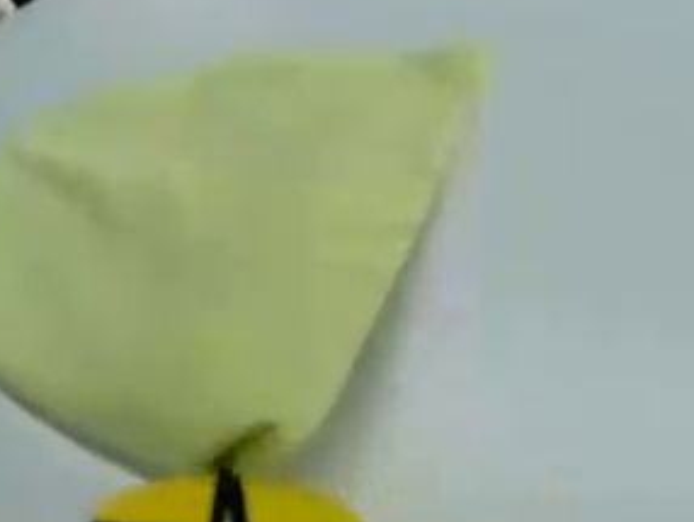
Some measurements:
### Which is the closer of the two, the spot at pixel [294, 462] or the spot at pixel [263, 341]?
the spot at pixel [294, 462]

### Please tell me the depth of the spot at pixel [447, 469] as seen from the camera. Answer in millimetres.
115 millimetres

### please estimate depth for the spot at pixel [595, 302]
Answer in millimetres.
132 millimetres

